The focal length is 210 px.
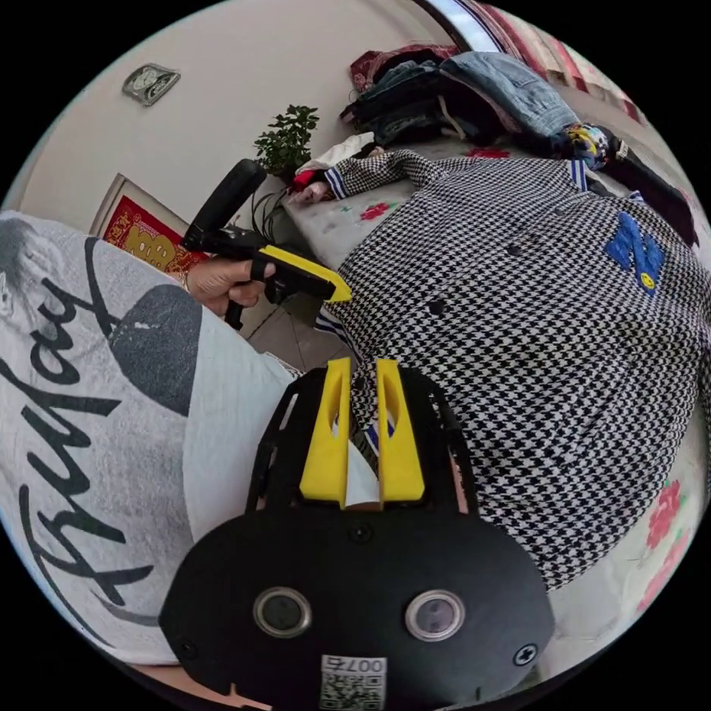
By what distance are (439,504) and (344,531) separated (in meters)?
0.03

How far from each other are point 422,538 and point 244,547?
4.5 centimetres

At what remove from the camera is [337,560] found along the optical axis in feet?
0.12

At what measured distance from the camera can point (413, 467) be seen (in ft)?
0.21

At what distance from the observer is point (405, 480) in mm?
60

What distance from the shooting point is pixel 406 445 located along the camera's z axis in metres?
0.07

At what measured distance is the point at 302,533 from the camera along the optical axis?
0.137 ft

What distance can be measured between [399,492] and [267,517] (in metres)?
0.04

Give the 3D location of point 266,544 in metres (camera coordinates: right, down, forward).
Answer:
(-0.022, 0.047, 0.038)

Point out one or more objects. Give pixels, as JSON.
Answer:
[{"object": "black-and-white checkered jacket", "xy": [535, 337]}, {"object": "potted plant", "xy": [286, 136]}]

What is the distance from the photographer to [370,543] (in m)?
0.04

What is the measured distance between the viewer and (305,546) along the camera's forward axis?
39mm

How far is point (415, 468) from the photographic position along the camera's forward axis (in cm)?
6.4

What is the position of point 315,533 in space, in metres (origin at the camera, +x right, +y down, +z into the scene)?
(-0.010, 0.044, 0.042)
